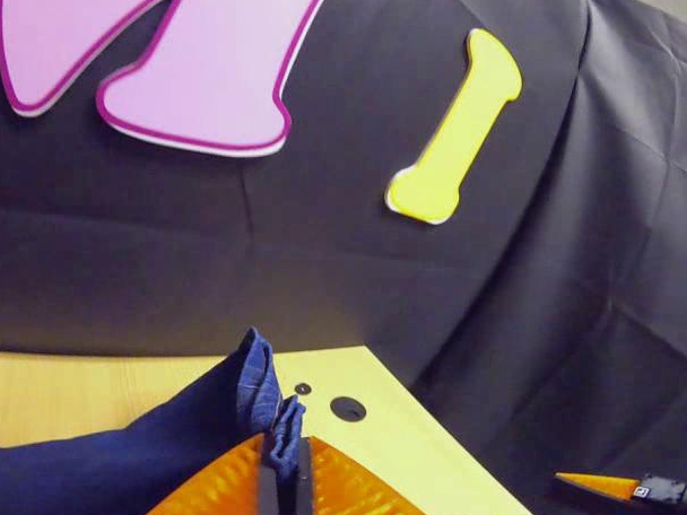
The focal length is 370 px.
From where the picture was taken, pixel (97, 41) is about 130 mm away.
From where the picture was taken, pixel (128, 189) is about 214 mm away.
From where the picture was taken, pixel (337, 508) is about 79 mm away.
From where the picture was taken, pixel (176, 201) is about 242 mm away.
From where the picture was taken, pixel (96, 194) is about 203 mm away.
